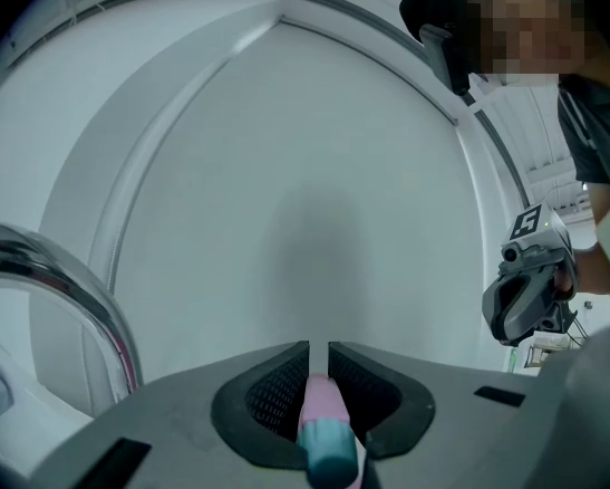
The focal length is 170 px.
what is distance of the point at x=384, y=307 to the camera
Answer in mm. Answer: 428 mm.
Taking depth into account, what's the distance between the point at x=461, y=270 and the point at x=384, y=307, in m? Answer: 0.516 m.
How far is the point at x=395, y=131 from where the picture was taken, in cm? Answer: 60.7 cm.
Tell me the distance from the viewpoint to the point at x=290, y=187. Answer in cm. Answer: 41.1 cm.
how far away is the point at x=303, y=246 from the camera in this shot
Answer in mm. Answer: 391 mm.
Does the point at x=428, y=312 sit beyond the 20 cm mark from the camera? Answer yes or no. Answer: Yes.
